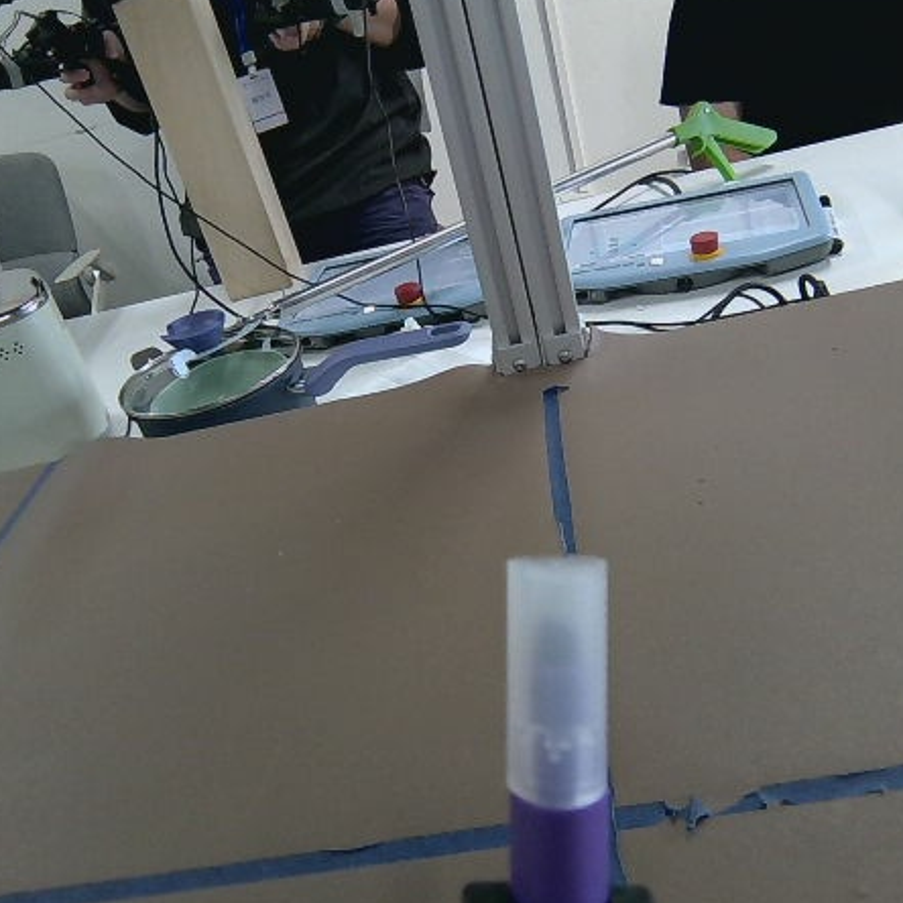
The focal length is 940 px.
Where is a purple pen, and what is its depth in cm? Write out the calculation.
Pixel: (558, 765)
Opposite edges: (507, 743), (604, 742)
Apparent size = sqrt((604 - 507)^2 + (743 - 742)^2) = 97 px
Actual size: about 1.5 cm
Depth = focal length * actual size / apparent size = 940 * 1.5 / 97 = 14.5 cm
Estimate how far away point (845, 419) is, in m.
0.539
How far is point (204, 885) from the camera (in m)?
0.372
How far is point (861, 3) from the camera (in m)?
1.370
